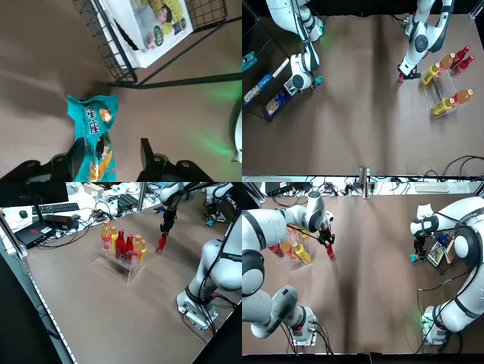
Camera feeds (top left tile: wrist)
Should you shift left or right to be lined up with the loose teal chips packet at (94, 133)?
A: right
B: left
B
